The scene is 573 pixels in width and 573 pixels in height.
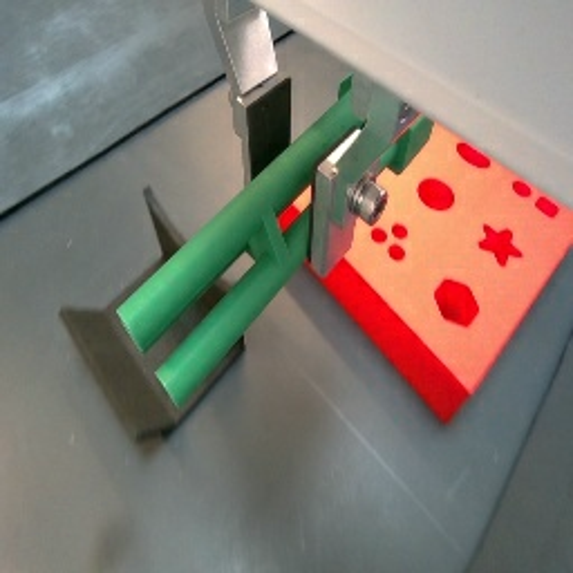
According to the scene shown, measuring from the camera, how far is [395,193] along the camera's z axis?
0.339 meters

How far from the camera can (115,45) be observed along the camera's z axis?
0.447 metres

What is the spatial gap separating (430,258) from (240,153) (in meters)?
0.260

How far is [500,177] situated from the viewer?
35.0cm

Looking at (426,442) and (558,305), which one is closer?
(426,442)

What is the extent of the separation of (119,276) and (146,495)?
170 mm

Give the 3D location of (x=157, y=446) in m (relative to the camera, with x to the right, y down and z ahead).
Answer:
(-0.099, 0.097, 0.281)

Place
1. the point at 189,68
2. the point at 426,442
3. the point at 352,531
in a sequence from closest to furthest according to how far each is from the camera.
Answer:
the point at 352,531 → the point at 426,442 → the point at 189,68

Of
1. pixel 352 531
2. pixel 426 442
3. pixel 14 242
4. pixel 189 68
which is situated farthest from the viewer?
pixel 189 68

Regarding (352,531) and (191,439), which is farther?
(191,439)

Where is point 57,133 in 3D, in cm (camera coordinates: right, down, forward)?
(-26.7, -13.8, 41.4)

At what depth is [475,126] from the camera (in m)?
0.062

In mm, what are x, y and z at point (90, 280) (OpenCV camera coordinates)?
(-193, -4, 354)

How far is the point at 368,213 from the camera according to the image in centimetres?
11.9

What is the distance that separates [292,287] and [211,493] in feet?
0.522

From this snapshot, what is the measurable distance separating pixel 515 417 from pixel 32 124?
1.795ft

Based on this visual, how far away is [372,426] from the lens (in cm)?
28.7

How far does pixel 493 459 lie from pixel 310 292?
18.6 centimetres

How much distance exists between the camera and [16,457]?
0.907 ft

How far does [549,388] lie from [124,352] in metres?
0.372

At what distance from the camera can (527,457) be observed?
0.265 metres

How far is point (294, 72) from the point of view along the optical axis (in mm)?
531

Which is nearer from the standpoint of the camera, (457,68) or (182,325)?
(457,68)
